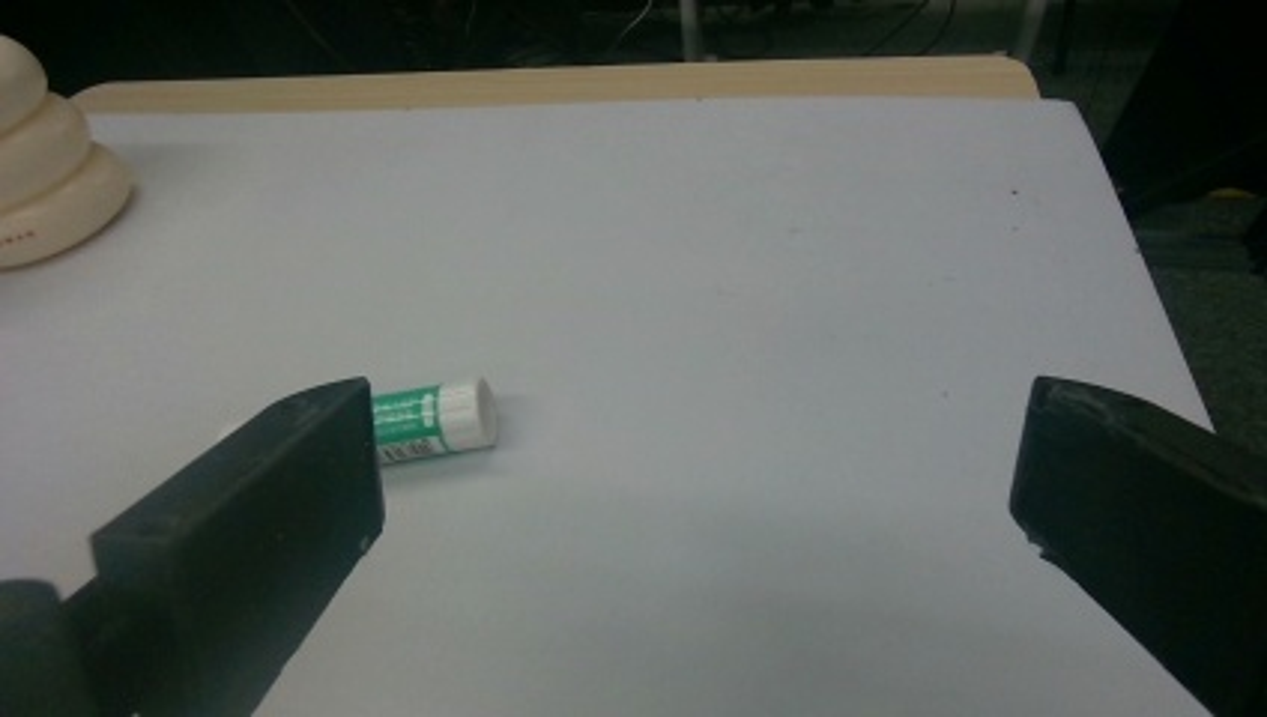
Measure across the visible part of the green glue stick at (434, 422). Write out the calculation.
Real span ~ 2.4 cm
Opposite edges: (428, 386), (440, 454)
Apparent span = sqrt((440 - 428)**2 + (454 - 386)**2) = 69 px
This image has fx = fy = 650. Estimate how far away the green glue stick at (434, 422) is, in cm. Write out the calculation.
Distance from the camera = focal length * real span / apparent span = 650 * 2.4 / 69 = 22.6 cm
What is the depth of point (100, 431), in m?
0.275
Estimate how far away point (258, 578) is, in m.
0.064
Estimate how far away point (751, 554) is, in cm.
20.1
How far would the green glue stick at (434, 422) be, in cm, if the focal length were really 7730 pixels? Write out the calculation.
Distance from the camera = focal length * real span / apparent span = 7730 * 2.4 / 69 = 268.9 cm
